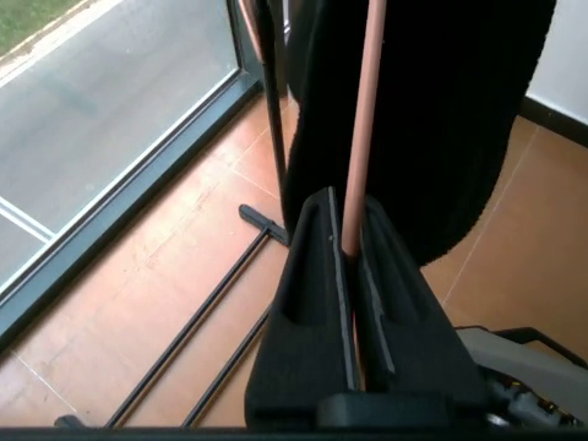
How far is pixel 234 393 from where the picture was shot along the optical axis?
1.089 metres

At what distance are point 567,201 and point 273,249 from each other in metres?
1.003

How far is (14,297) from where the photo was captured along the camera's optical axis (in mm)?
1197

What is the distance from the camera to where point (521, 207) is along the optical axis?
130.8cm

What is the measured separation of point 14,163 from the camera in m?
1.053

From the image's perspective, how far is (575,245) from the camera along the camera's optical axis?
1235 millimetres

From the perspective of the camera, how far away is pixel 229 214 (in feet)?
4.385

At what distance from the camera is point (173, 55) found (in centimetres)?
129.9

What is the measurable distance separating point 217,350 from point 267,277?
0.255 m

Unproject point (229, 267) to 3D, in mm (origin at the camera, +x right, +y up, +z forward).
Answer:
(-199, -146, 1251)

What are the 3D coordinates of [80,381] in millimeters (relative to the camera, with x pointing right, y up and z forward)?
(-588, -444, 1122)

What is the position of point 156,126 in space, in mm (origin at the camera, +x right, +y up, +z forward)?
(-475, 325, 1404)

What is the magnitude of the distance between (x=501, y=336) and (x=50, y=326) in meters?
1.228

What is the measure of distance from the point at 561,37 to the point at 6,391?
1950 mm

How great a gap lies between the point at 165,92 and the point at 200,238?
50.5cm

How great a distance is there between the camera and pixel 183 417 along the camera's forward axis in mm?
1070

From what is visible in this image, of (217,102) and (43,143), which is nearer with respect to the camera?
(43,143)

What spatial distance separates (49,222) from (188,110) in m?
0.590

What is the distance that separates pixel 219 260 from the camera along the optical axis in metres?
1.266
